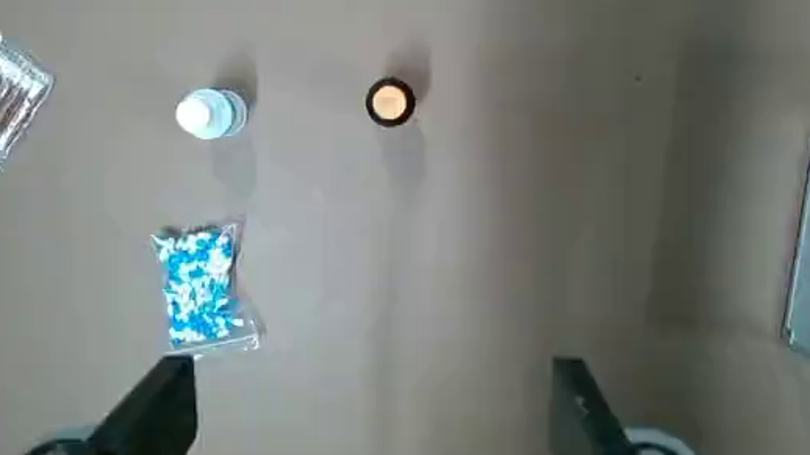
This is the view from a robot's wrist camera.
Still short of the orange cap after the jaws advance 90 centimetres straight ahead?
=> No.
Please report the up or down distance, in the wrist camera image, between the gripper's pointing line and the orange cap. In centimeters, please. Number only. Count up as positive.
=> 6.4
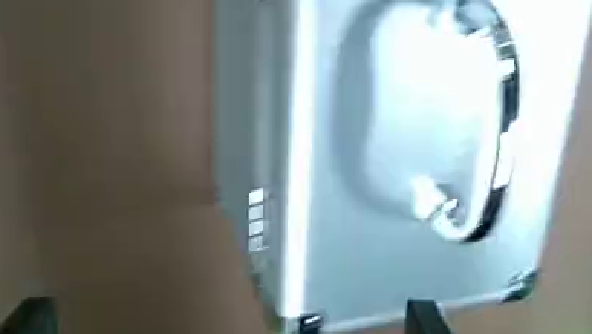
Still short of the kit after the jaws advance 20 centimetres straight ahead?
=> No.
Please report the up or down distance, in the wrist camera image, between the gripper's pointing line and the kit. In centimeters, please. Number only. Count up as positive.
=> 6.0
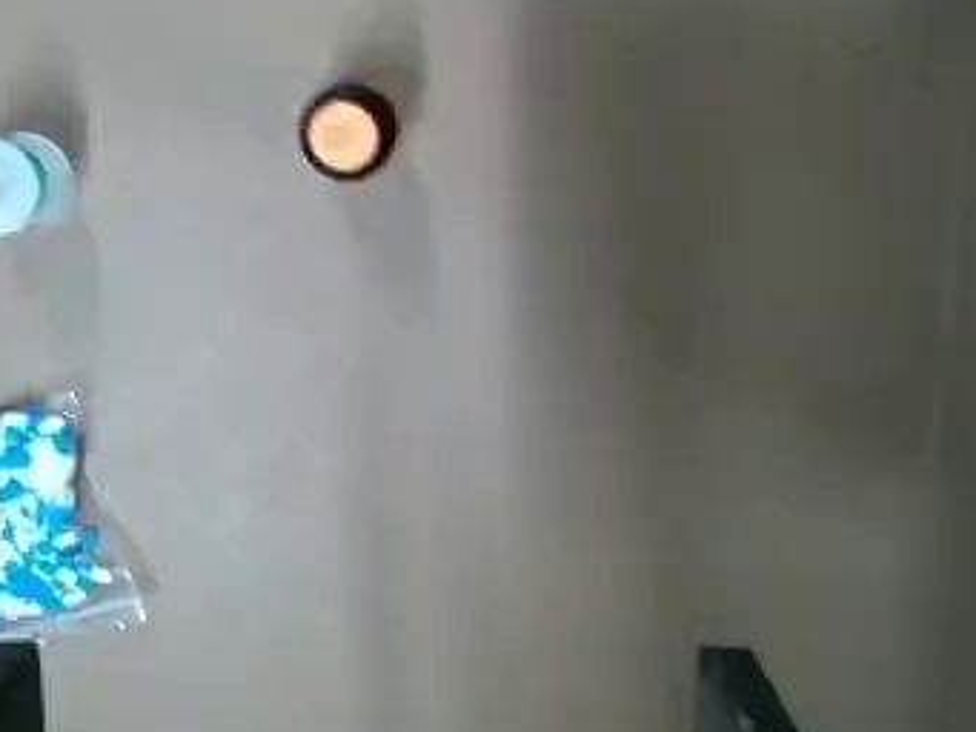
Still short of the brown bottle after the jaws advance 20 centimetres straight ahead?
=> Yes.
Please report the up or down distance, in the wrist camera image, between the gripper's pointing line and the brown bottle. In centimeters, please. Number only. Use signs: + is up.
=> 8.4
